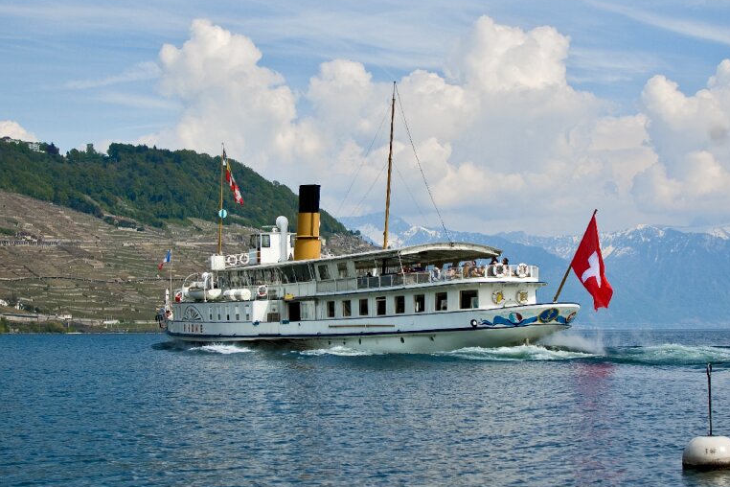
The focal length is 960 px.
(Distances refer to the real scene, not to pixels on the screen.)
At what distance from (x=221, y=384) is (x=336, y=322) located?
1976cm

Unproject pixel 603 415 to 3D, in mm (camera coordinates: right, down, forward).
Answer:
(10284, 7433, 41124)

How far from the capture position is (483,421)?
129 feet

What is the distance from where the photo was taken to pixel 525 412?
136ft

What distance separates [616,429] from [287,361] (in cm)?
3493

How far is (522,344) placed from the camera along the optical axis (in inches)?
2657

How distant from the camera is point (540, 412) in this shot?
41.4m

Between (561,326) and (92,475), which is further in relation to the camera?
(561,326)

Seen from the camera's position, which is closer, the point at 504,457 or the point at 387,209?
the point at 504,457

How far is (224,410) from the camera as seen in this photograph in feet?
145

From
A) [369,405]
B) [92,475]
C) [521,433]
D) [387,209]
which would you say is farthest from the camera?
[387,209]

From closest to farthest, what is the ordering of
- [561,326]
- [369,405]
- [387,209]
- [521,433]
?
[521,433]
[369,405]
[561,326]
[387,209]

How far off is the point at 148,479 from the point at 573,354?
4631 centimetres

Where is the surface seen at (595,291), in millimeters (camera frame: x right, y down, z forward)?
(15277, 3215, 63279)

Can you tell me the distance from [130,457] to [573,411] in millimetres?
19417

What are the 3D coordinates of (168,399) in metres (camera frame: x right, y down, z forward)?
(-10.14, 8.03, 49.48)

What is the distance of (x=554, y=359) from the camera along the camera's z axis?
66.1m

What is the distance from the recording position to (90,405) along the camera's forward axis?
47.9 m

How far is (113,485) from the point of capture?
28507 millimetres

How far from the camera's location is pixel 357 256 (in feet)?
240

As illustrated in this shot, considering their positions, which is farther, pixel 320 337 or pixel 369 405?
pixel 320 337

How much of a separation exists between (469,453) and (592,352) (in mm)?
42045

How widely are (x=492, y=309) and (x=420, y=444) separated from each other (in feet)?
104
